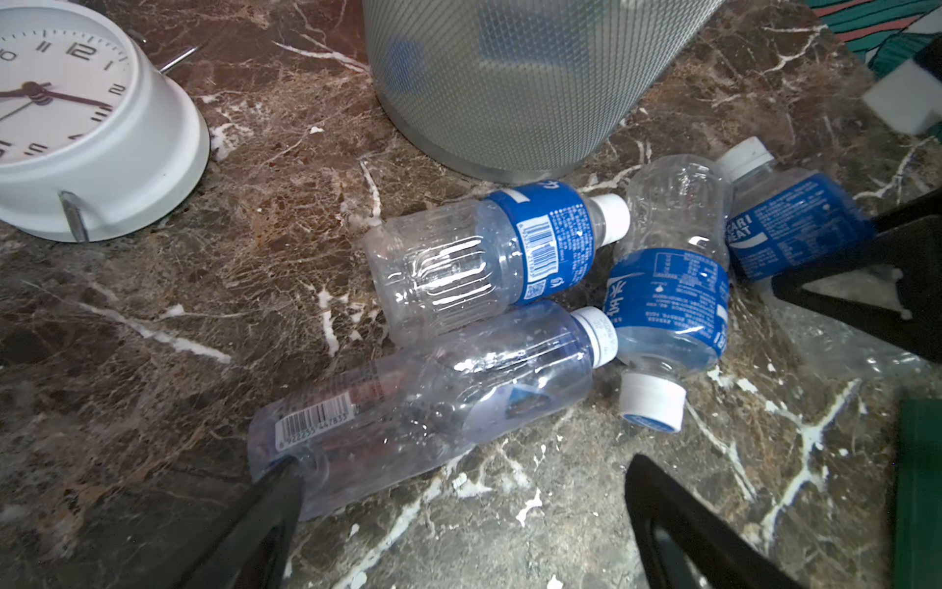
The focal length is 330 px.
**Actual length of the blue-labelled bottle near column 668, row 283, please. Measure in centimetres. Just the number.**
16.0

**Estimate how far from the lens the white clock near column 103, row 129 is. Measure in centimetres. Just the number.**
15.7

